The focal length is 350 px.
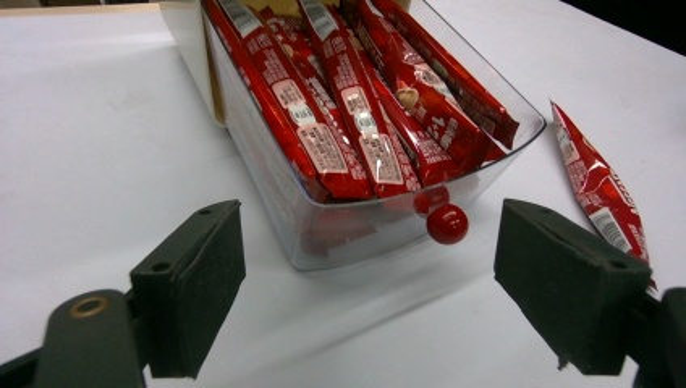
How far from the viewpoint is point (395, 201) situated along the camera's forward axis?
12.4 cm

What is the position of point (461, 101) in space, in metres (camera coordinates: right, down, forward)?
(0.061, -0.047, 0.176)

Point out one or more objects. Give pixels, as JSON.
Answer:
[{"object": "clear drawer", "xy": [381, 219]}]

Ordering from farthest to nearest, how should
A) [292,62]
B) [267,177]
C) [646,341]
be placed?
[292,62], [267,177], [646,341]

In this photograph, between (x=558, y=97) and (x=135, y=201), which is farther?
(x=558, y=97)

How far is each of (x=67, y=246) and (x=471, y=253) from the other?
0.191m

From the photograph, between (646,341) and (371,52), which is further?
(371,52)

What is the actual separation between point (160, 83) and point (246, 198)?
13.4 centimetres

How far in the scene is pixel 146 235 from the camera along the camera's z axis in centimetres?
16.5

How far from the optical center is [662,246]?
0.640 feet

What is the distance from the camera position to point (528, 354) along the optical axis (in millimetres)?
145

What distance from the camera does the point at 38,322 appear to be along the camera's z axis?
133mm

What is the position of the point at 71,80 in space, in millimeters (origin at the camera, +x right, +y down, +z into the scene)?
(-190, -80, 245)

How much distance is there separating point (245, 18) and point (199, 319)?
16.2 centimetres

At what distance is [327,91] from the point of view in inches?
7.06

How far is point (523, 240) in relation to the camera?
85 mm

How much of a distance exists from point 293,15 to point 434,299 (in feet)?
0.585

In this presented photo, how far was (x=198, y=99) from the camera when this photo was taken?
0.807 feet
